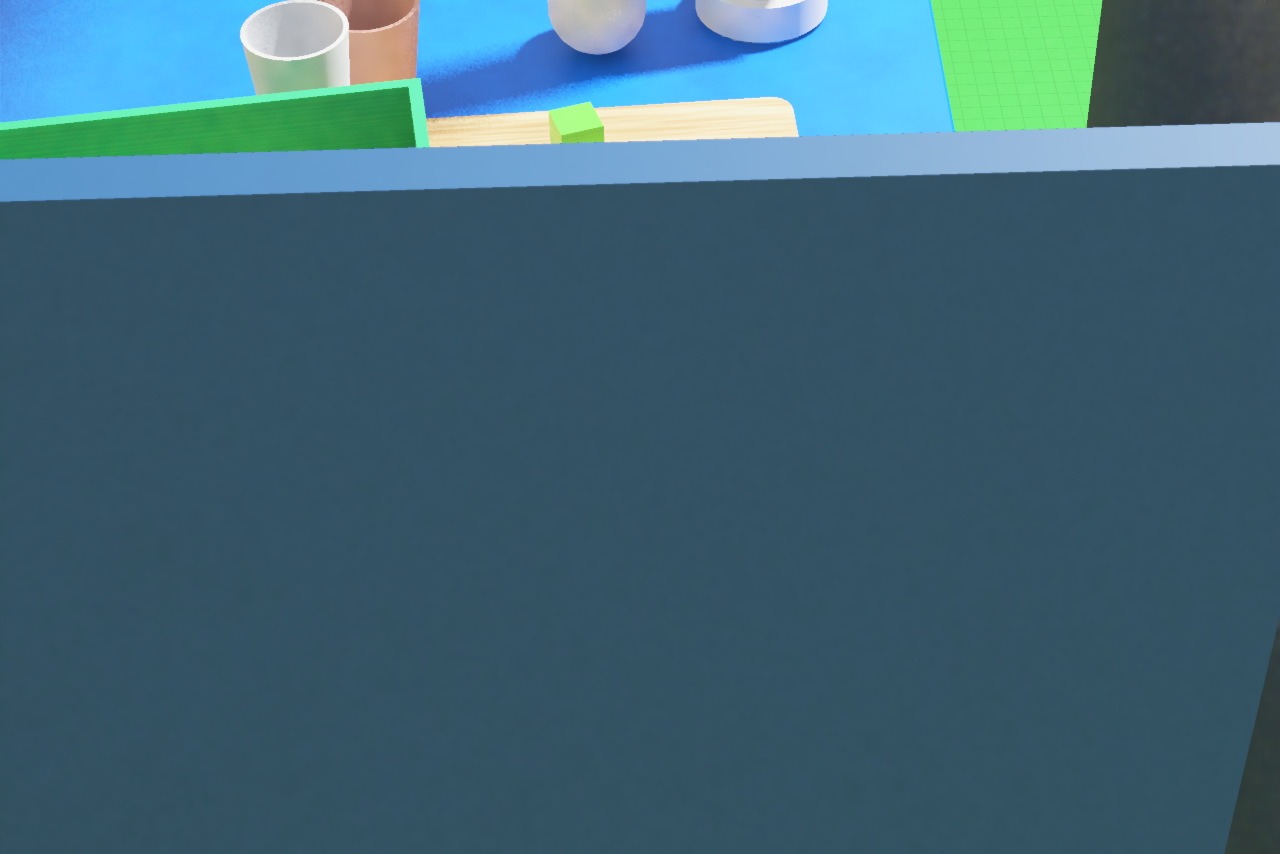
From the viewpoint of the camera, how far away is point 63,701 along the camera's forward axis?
82.6 centimetres

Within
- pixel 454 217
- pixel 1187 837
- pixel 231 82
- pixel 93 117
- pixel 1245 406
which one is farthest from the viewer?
pixel 231 82

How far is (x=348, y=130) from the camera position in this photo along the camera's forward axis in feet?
4.598

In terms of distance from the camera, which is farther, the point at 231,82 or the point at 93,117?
the point at 231,82

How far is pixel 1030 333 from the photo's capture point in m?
0.717

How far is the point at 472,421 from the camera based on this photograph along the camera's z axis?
0.738m

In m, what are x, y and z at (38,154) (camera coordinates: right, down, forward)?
(-0.349, -0.158, 1.381)

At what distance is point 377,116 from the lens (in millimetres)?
1398

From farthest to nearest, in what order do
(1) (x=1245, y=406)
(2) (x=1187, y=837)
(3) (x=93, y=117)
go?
(3) (x=93, y=117)
(2) (x=1187, y=837)
(1) (x=1245, y=406)

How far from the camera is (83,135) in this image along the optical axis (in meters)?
1.377

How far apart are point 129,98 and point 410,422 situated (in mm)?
924

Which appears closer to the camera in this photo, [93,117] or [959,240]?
[959,240]

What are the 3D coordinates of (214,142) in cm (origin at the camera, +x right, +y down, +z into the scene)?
(-24.9, -16.6, 139.3)

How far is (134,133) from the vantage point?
1.381 metres

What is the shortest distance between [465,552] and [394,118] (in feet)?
2.188

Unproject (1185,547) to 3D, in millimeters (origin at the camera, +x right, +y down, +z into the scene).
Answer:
(179, 40, 781)

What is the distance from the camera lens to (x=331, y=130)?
1400 millimetres

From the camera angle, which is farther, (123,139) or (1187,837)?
(123,139)

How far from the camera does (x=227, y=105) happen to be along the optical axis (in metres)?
1.378

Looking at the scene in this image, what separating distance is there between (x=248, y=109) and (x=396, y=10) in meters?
0.208

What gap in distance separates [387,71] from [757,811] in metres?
0.779

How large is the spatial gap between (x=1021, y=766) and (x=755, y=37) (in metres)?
0.850

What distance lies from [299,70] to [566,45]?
10.01 inches
